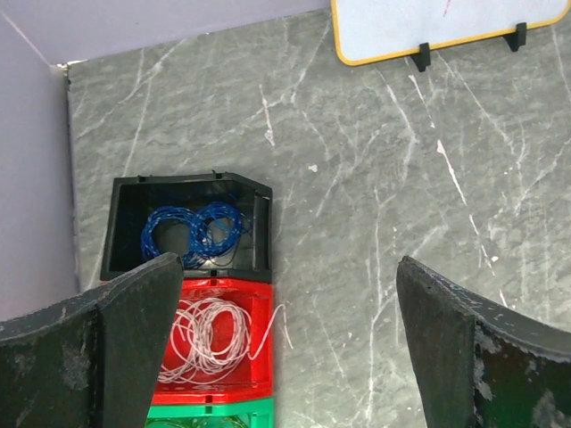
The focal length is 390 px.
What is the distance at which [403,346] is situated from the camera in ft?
1.461

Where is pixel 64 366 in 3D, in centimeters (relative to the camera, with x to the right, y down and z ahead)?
(-4.4, 3.1, 7.9)

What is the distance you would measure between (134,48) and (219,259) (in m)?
0.374

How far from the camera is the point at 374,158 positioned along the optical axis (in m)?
0.525

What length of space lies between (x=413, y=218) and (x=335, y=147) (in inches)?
5.69

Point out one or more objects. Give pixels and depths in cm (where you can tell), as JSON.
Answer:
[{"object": "black bin", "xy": [124, 223], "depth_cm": 45.4}, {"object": "red bin", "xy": [260, 314], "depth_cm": 43.1}, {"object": "cables", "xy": [204, 335]}]

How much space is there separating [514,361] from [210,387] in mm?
405

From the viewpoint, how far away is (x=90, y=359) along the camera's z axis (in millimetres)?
88

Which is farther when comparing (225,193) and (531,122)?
(531,122)

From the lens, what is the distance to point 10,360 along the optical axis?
6.5 cm

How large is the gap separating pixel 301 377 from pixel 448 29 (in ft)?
1.671

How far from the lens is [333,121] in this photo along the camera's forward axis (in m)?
0.548

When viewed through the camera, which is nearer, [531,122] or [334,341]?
[334,341]

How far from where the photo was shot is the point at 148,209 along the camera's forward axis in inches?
19.98

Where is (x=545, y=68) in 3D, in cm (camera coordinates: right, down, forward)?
(38.8, -21.7, 55.2)

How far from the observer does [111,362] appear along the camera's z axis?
0.321 ft

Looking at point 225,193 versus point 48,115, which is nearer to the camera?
point 225,193

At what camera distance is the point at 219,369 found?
1.435 ft
